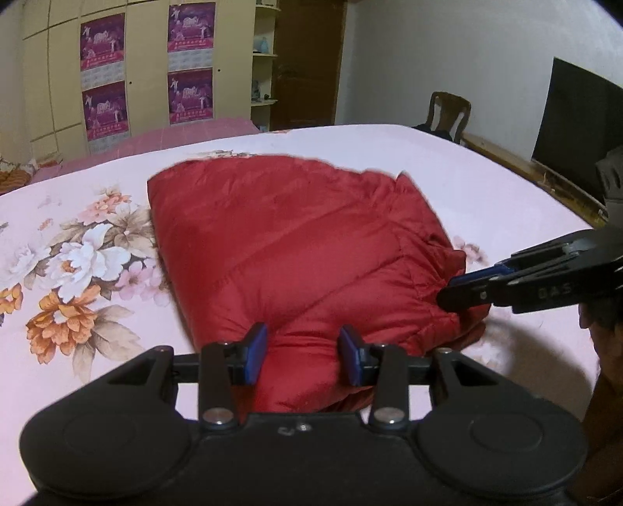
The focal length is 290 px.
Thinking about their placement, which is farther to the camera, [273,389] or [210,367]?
[273,389]

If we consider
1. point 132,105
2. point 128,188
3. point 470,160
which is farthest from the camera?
point 132,105

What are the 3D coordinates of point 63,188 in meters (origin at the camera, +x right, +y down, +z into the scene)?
(-0.486, -0.156, 0.416)

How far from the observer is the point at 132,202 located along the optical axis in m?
0.38

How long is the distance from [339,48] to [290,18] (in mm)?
728

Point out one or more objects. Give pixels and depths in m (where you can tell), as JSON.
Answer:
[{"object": "flowered bedspread", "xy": [78, 249], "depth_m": 0.288}, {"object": "red jacket", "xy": [296, 234]}]

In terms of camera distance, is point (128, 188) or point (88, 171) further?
point (88, 171)

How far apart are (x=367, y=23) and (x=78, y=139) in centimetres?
312.2

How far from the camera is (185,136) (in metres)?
1.58

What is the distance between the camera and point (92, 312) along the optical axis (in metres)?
0.22

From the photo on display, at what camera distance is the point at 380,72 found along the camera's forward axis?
251.1 cm

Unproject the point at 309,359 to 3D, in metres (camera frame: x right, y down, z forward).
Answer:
(0.002, 0.049, 0.149)

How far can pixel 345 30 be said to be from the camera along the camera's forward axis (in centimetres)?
257.6

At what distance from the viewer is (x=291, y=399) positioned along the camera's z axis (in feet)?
0.45

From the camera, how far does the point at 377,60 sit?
8.059 feet

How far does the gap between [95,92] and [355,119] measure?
2.80 metres

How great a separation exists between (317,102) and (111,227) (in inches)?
131.75

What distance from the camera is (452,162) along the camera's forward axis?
607 mm
